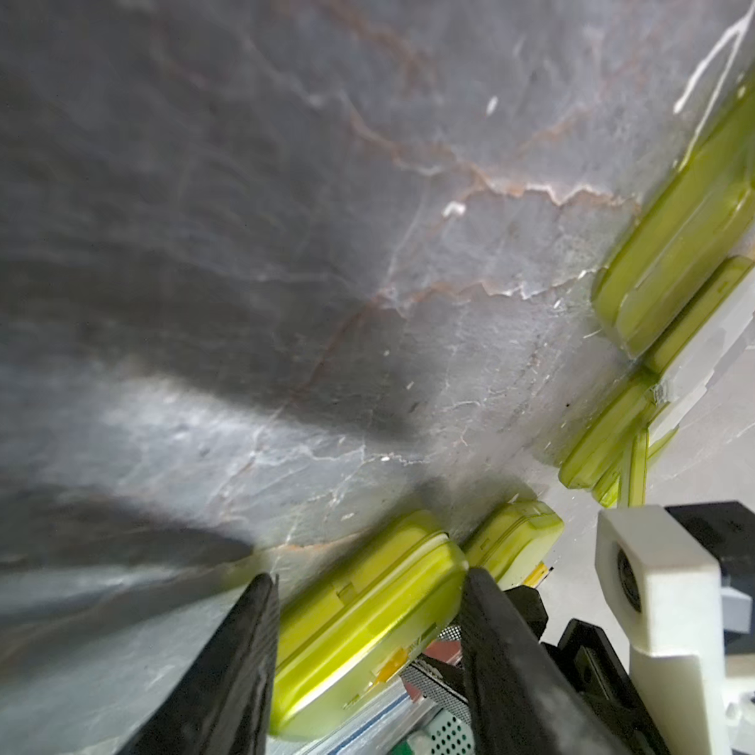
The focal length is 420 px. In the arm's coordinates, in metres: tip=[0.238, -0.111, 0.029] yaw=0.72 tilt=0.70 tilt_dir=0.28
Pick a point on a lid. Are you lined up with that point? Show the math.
Lid: at (377, 609)
Going straight down, the gripper lands at: (325, 534)
Offset right in the picture ≈ 0.005 m
Offset up in the picture ≈ -0.019 m
Picture right, in the arm's axes = (cos(yaw), sin(yaw)) = (cos(0.72), sin(0.72)) = (0.752, 0.659)
Picture up, in the arm's axes = (-sin(yaw), cos(yaw)) = (-0.659, 0.752)
Move = offset right × picture right + offset up × picture up = 0.005 × (0.752, 0.659) + (-0.019) × (-0.659, 0.752) = (0.016, -0.011) m
Target = tip + move = (0.238, -0.111) + (0.016, -0.011) = (0.254, -0.122) m
Length of the move = √(0.016² + (-0.011)²) = 0.019 m
Lined up (within 0.02 m)? 0.019 < 0.02, so yes
